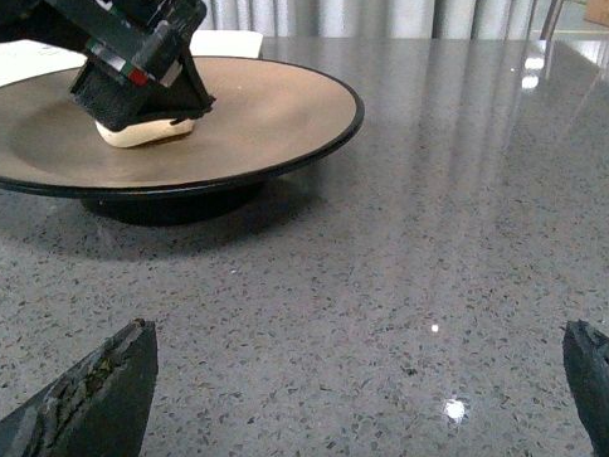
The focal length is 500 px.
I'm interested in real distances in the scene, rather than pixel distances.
the spot at (22, 358) ↔ the spot at (189, 353) distance:
6.2cm
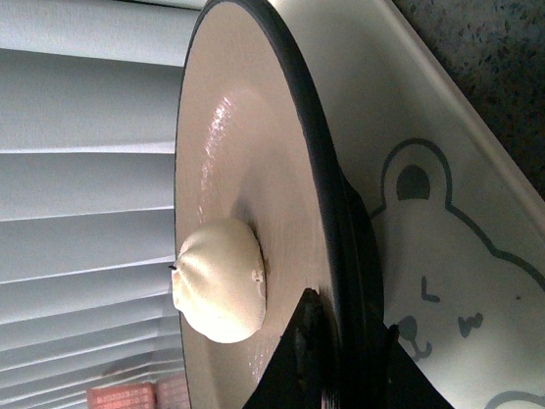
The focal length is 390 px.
the spot at (313, 400) ↔ the spot at (50, 80) distance:
37.8cm
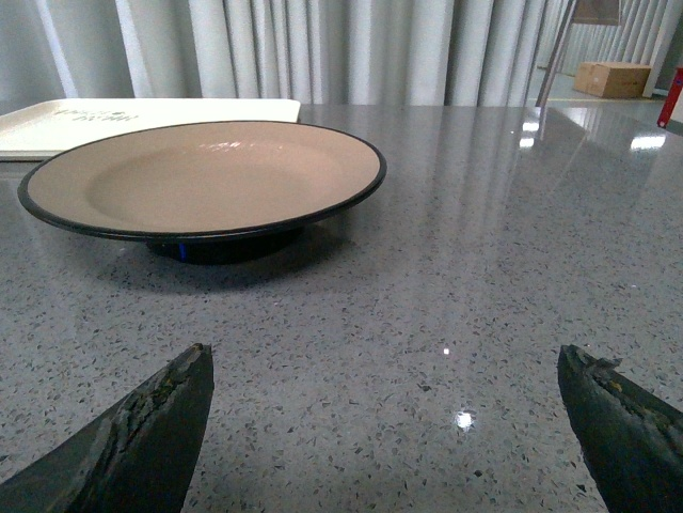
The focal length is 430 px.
the spot at (231, 376) ↔ the spot at (299, 476) distance:
5.7cm
